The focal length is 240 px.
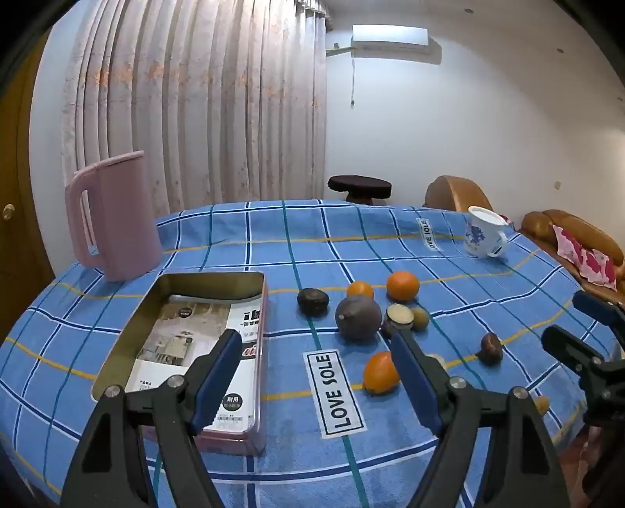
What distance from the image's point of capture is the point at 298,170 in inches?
83.87

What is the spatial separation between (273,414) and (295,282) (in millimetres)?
203

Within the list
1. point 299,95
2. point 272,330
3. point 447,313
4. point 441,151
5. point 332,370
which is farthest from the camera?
point 441,151

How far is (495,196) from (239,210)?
9.143ft

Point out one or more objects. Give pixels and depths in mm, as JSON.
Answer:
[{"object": "big purple fruit", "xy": [358, 317], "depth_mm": 235}, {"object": "pink jug", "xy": [113, 218], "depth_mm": 282}, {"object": "dark red fruit", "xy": [491, 347], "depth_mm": 204}, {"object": "open pink tin box", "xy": [219, 434], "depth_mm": 118}, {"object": "dark round fruit", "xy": [312, 301], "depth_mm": 282}, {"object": "blue checked tablecloth", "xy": [296, 460], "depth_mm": 139}]

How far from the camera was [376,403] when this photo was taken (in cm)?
18.4

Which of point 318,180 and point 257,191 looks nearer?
point 257,191

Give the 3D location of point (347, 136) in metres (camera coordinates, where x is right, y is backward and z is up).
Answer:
(0.369, -2.371, 1.481)

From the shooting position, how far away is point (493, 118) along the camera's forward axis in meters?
1.65

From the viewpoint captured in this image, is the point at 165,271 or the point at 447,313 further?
the point at 165,271

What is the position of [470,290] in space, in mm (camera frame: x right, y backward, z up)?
(257, -335, -35)

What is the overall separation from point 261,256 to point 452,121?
262.6 centimetres

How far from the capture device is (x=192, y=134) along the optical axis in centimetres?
100.2

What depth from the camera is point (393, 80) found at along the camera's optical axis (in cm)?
186.6

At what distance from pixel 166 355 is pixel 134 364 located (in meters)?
0.04

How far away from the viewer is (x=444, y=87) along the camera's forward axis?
1.70 m

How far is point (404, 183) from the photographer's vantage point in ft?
8.00

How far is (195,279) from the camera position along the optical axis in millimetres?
281
